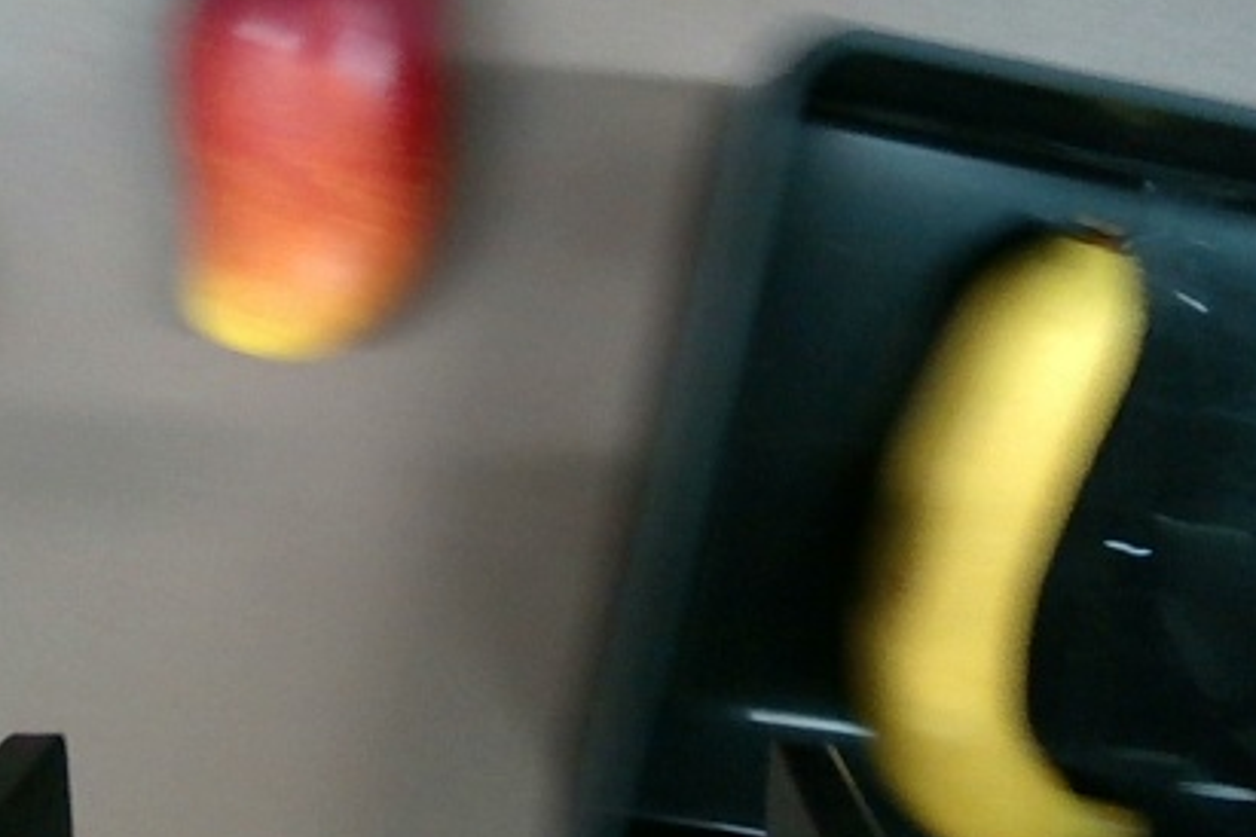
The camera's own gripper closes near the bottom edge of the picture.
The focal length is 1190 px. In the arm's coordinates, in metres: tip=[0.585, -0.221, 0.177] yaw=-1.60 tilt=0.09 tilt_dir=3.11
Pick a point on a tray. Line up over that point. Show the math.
Tray: pixel (1248, 639)
Spot straight below the gripper: (457, 456)
Offset right in the image ≈ 0.236 m
Offset up in the image ≈ -0.061 m
Image right, in the arm's axes = (cos(yaw), sin(yaw)) = (cos(-1.60), sin(-1.60)) = (-0.029, -1.000)
Image up, in the arm's axes = (-sin(yaw), cos(yaw)) = (1.000, -0.029)
Move = offset right × image right + offset up × image up = 0.236 × (-0.029, -1.000) + (-0.061) × (1.000, -0.029) = (-0.068, -0.234) m
New position = tip + move = (0.585, -0.221) + (-0.068, -0.234) = (0.517, -0.455) m
Distance to move = √((-0.068)² + (-0.234)²) = 0.244 m
Lined up before the move (within 0.02 m)? 0.244 ≥ 0.02, so no
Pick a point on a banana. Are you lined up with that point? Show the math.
Banana: pixel (1028, 371)
Spot straight below the gripper: (457, 456)
Offset right in the image ≈ 0.144 m
Offset up in the image ≈ 0.031 m
Image right, in the arm's axes = (cos(yaw), sin(yaw)) = (cos(-1.60), sin(-1.60)) = (-0.029, -1.000)
Image up, in the arm's axes = (-sin(yaw), cos(yaw)) = (1.000, -0.029)
Move = offset right × image right + offset up × image up = 0.144 × (-0.029, -1.000) + 0.031 × (1.000, -0.029) = (0.027, -0.145) m
New position = tip + move = (0.585, -0.221) + (0.027, -0.145) = (0.612, -0.366) m
Distance to move = √(0.027² + (-0.145)²) = 0.147 m
Lined up (within 0.02 m)? 0.147 ≥ 0.02, so no
